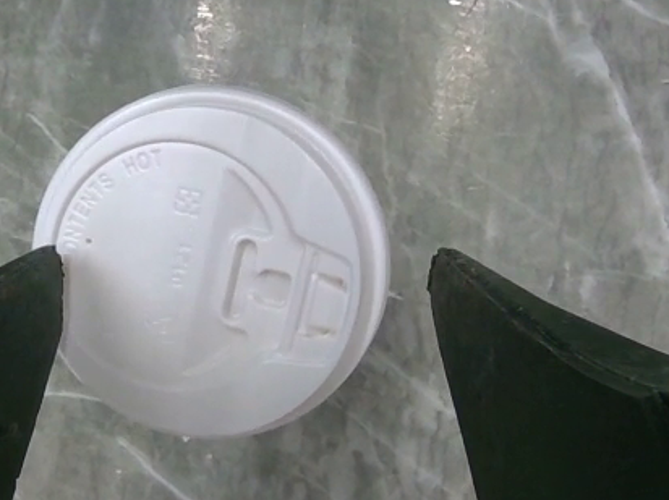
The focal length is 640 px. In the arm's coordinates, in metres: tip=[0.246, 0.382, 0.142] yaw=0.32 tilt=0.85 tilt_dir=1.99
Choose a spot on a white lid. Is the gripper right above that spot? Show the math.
White lid: pixel (211, 220)
Spot straight below the gripper: (245, 264)
Gap right in the picture ≈ -0.008 m
Gap up in the picture ≈ 0.010 m
Picture right, in the arm's axes = (cos(yaw), sin(yaw)) = (cos(0.32), sin(0.32)) = (0.949, 0.315)
Picture up, in the arm's axes = (-sin(yaw), cos(yaw)) = (-0.315, 0.949)
Move = gap right · picture right + gap up · picture up = -0.008 · (0.949, 0.315) + 0.010 · (-0.315, 0.949) = (-0.011, 0.007) m
New position = tip + move = (0.246, 0.382) + (-0.011, 0.007) = (0.235, 0.389) m
Length of the move = √((-0.011)² + 0.007²) = 0.013 m
Lined up (within 0.02 m)? 0.013 < 0.02, so yes
